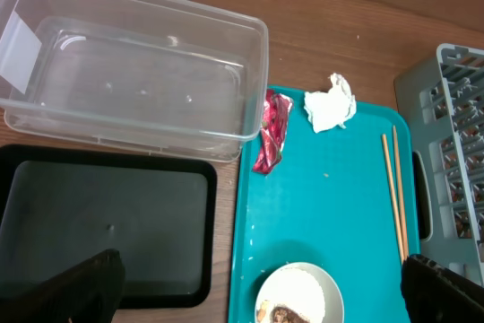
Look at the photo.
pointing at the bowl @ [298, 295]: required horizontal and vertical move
Shift 4.7 centimeters right and 27.3 centimeters down.
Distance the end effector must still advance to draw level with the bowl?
About 21.1 centimeters, forward only.
